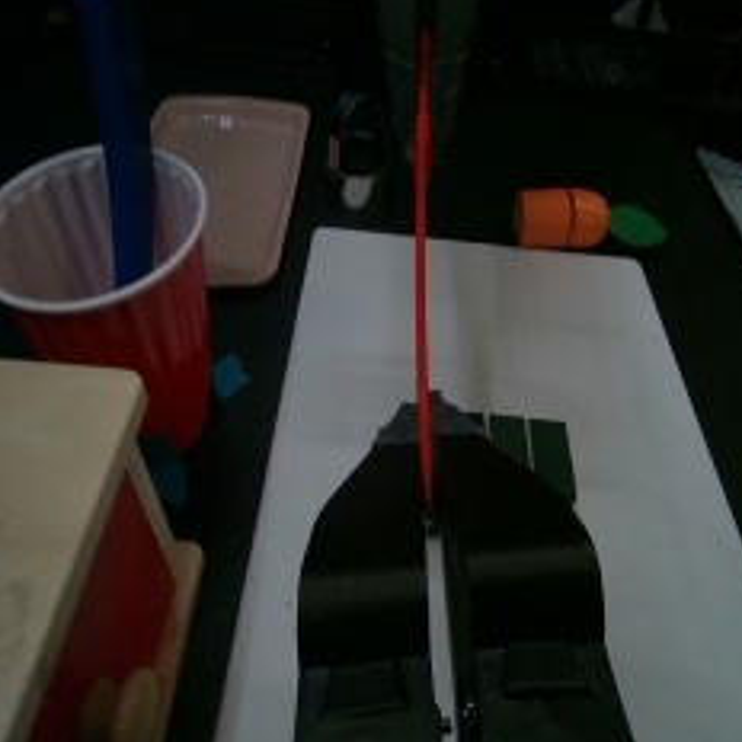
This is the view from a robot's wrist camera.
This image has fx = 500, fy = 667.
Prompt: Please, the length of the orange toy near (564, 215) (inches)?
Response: 3.2

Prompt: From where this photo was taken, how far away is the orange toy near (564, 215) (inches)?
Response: 16.2

